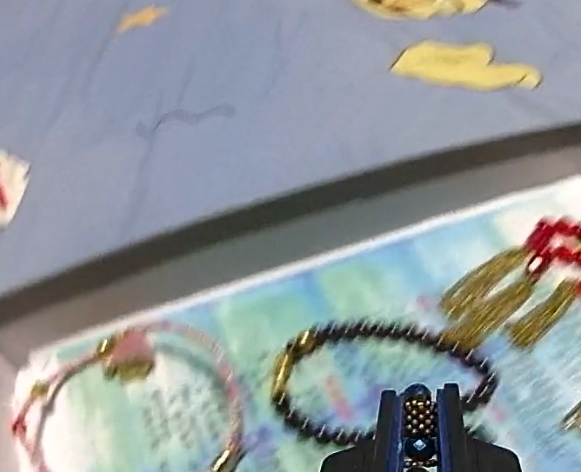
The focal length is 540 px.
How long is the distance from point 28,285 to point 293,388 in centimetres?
10.1

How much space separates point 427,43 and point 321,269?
231 millimetres

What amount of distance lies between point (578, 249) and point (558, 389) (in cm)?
7.1

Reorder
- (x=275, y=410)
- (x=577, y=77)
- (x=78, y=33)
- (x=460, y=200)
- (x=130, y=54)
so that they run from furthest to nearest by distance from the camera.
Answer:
1. (x=78, y=33)
2. (x=130, y=54)
3. (x=577, y=77)
4. (x=460, y=200)
5. (x=275, y=410)

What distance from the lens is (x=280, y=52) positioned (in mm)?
353

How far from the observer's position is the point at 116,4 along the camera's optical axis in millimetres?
453

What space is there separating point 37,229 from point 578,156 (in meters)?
0.26

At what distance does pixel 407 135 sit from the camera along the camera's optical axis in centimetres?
27.4

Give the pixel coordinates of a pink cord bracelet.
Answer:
[136, 423]

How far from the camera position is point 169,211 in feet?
0.79

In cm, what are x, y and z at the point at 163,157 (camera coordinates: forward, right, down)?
(27.1, -6.7, -4.0)

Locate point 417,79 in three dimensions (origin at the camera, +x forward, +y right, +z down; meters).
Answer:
(0.319, 0.076, -0.099)

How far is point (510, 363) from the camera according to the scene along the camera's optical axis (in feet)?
0.57

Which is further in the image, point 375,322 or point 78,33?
point 78,33

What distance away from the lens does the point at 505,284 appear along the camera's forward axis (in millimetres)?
198

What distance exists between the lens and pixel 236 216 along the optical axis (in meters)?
0.19

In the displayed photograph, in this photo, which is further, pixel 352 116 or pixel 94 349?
pixel 352 116

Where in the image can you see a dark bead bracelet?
[388, 380]

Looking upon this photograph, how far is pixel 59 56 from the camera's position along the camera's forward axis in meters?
0.38
